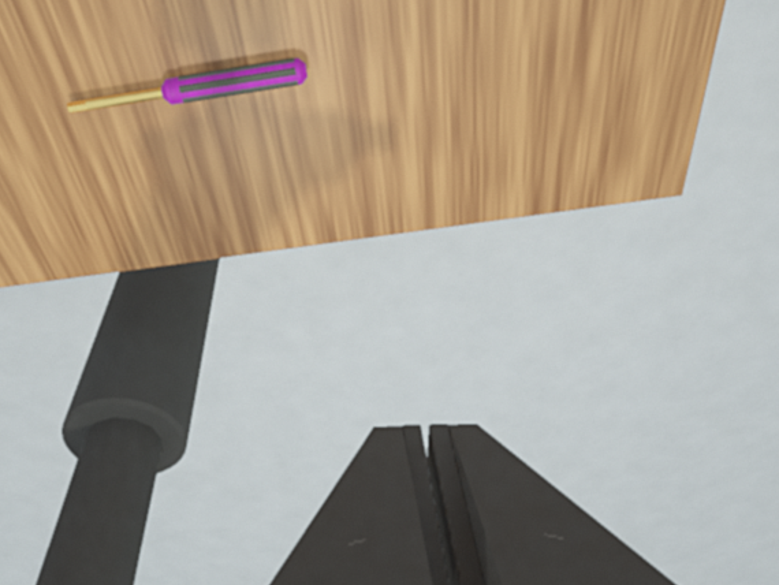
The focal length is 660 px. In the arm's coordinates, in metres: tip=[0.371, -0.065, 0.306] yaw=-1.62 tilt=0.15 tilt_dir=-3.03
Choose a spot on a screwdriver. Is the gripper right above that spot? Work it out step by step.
Screwdriver: pixel (209, 85)
Going straight down, the gripper lands: above the image
Error right in the image ≈ -0.065 m
Error up in the image ≈ -0.053 m
Image right, in the arm's axes = (cos(yaw), sin(yaw)) = (cos(-1.62), sin(-1.62)) = (-0.049, -0.999)
Image up, in the arm's axes = (-sin(yaw), cos(yaw)) = (0.999, -0.049)
Move = error right * image right + error up * image up = -0.065 * (-0.049, -0.999) + (-0.053) * (0.999, -0.049) = (-0.050, 0.068) m
Target = tip + move = (0.371, -0.065) + (-0.050, 0.068) = (0.321, 0.003) m
Distance to move = sqrt((-0.050)^2 + 0.068^2) = 0.084 m
Lined up (within 0.02 m)? 0.084 >= 0.02, so no
